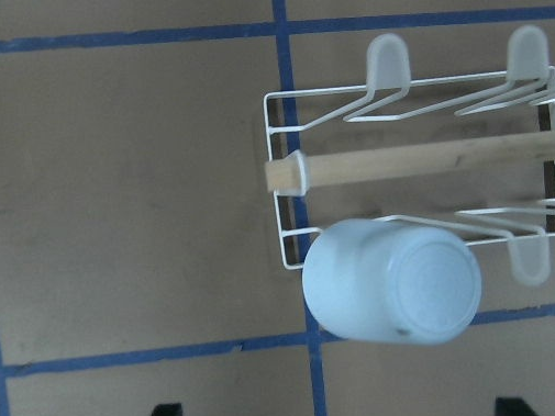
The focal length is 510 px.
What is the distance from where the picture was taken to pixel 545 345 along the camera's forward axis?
0.403 m

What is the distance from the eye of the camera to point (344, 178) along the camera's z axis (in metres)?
0.220

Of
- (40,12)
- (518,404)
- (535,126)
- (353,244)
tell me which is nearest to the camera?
(518,404)

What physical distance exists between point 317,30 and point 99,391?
0.315 m

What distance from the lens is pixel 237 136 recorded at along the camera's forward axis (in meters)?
0.383

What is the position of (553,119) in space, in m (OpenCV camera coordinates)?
(0.216, -0.070, 0.394)

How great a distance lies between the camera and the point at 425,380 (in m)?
0.397

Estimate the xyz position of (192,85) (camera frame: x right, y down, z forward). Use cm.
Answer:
(-6.2, -9.0, 38.0)

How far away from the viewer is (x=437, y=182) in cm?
39.3

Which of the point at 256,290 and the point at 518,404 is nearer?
the point at 518,404

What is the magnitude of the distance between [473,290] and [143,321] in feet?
0.815

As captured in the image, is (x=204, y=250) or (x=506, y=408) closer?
(x=506, y=408)

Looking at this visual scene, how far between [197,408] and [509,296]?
0.261 meters

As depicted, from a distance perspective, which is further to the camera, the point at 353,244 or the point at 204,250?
the point at 204,250

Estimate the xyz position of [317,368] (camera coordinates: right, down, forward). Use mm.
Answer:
(31, 125, 392)

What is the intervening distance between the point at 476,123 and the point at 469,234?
0.284ft

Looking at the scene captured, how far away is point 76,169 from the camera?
1.234ft

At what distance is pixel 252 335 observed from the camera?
38.8cm

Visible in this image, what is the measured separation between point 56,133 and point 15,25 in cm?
7.9

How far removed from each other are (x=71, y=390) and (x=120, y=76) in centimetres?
23.4

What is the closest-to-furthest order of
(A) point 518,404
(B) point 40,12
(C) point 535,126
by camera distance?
(A) point 518,404
(B) point 40,12
(C) point 535,126

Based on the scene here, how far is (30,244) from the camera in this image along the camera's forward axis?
376 millimetres

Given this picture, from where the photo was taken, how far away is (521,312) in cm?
40.1
